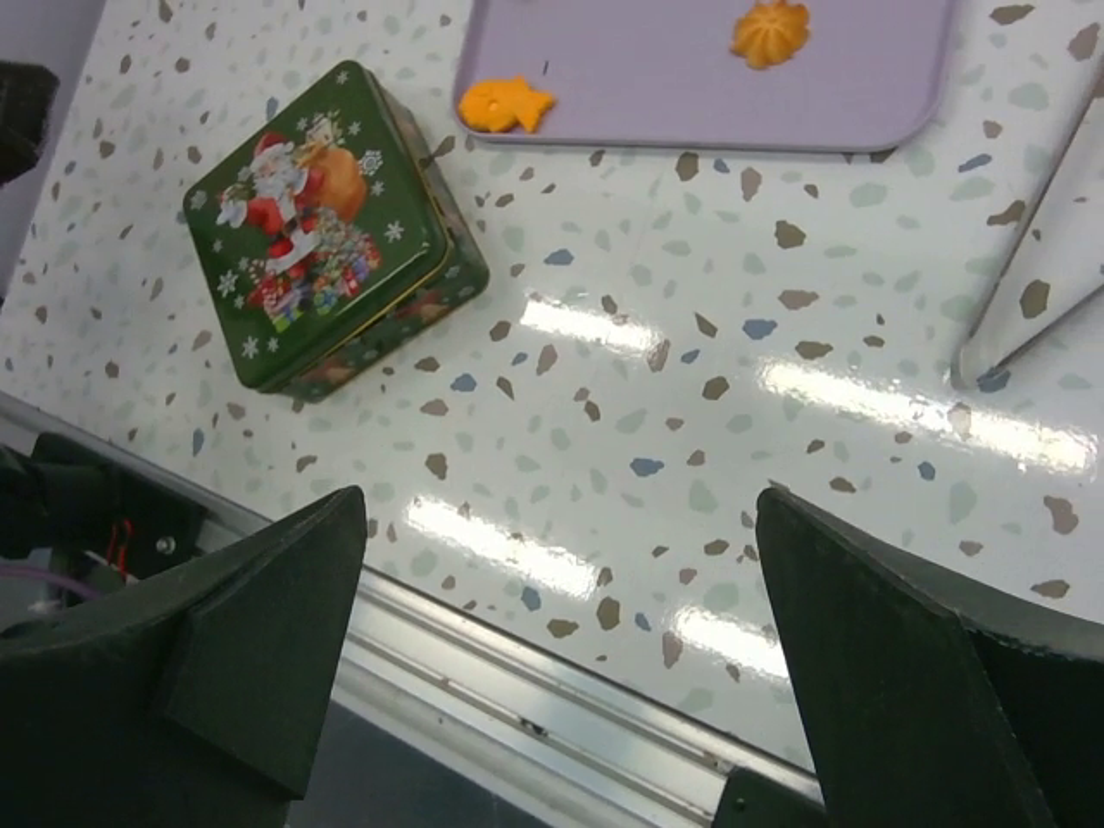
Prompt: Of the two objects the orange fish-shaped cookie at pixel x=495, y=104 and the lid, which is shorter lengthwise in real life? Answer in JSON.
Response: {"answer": "orange fish-shaped cookie"}

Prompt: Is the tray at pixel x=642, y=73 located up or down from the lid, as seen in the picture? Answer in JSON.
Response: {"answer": "up"}

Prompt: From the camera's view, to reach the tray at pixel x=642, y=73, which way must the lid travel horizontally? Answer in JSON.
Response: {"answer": "right"}

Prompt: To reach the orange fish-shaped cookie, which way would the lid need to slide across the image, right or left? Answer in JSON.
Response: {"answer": "right"}

